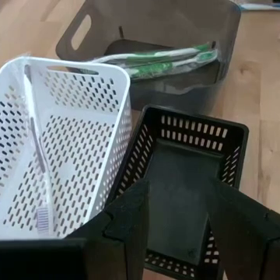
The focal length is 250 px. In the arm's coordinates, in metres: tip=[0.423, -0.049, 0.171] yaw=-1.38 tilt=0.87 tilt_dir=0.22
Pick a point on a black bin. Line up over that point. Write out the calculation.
Black bin: pixel (186, 175)
Spot straight below the gripper: (169, 243)
Offset right in the picture ≈ 0.022 m
Offset up in the picture ≈ 0.073 m
Picture right, in the arm's axes = (cos(yaw), sin(yaw)) = (cos(-1.38), sin(-1.38)) = (0.190, -0.982)
Picture up, in the arm's axes = (-sin(yaw), cos(yaw)) = (0.982, 0.190)
Move = offset right × picture right + offset up × picture up = 0.022 × (0.190, -0.982) + 0.073 × (0.982, 0.190) = (0.076, -0.008) m
Goal = tip + move = (0.423, -0.049) + (0.076, -0.008) = (0.499, -0.057) m
Length of the move = √(0.076² + (-0.008)²) = 0.076 m
Lined up before moving (within 0.02 m)? 0.076 ≥ 0.02, so no
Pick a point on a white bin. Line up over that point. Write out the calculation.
White bin: pixel (35, 148)
Spot straight below the gripper: (169, 243)
Offset right in the picture ≈ -0.142 m
Offset up in the picture ≈ 0.089 m
Picture right, in the arm's axes = (cos(yaw), sin(yaw)) = (cos(-1.38), sin(-1.38)) = (0.190, -0.982)
Picture up, in the arm's axes = (-sin(yaw), cos(yaw)) = (0.982, 0.190)
Move = offset right × picture right + offset up × picture up = -0.142 × (0.190, -0.982) + 0.089 × (0.982, 0.190) = (0.060, 0.156) m
Goal = tip + move = (0.423, -0.049) + (0.060, 0.156) = (0.483, 0.107) m
Length of the move = √(0.060² + 0.156²) = 0.167 m
Lined up before moving (within 0.02 m)? 0.167 ≥ 0.02, so no
